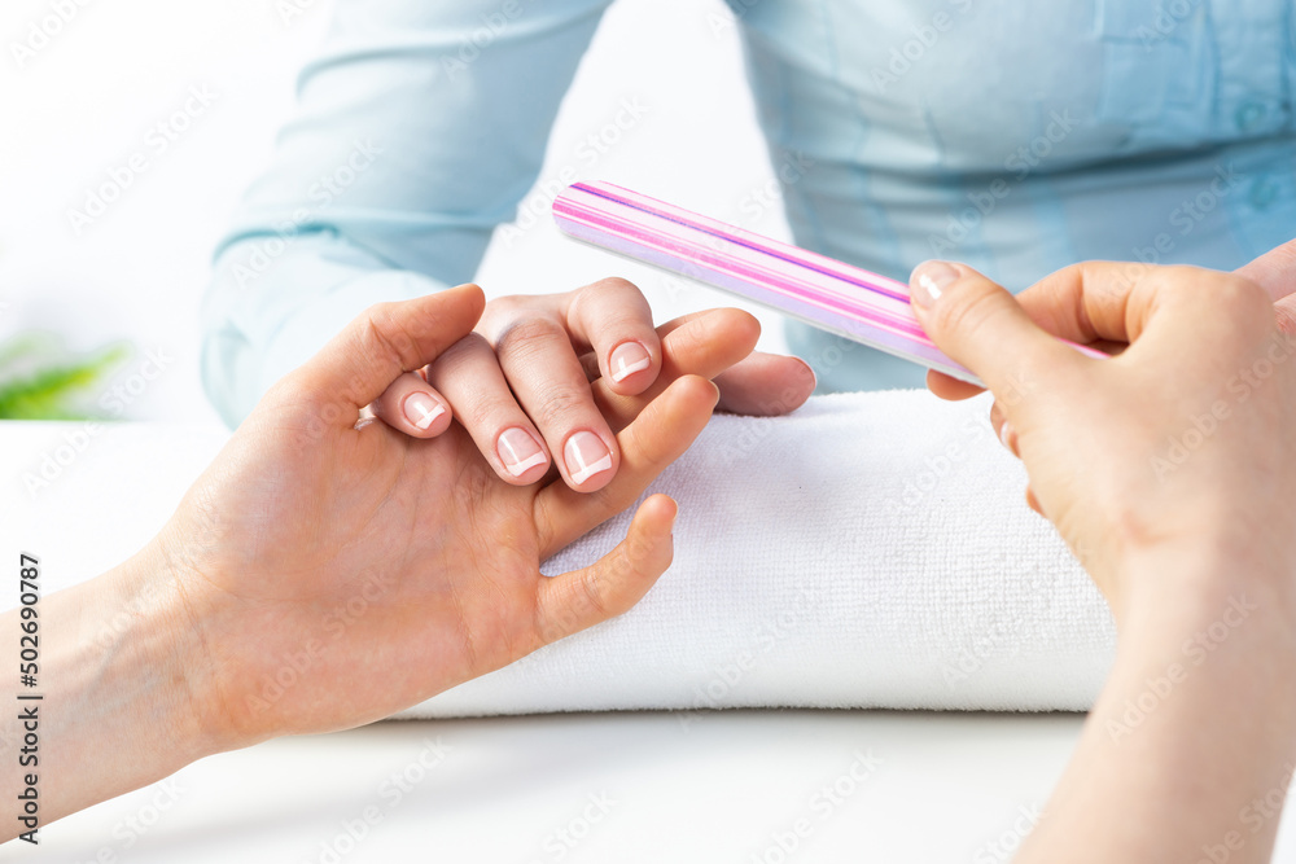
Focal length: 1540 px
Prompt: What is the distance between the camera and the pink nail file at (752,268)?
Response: Maybe 18 inches.

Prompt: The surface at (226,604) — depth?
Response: I'd estimate 20 inches.

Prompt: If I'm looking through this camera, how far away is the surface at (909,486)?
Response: Depth: 21 inches.

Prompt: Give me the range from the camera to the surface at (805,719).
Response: The camera is 21 inches from the surface at (805,719).

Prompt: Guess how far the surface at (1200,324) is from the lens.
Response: I'd estimate 16 inches.

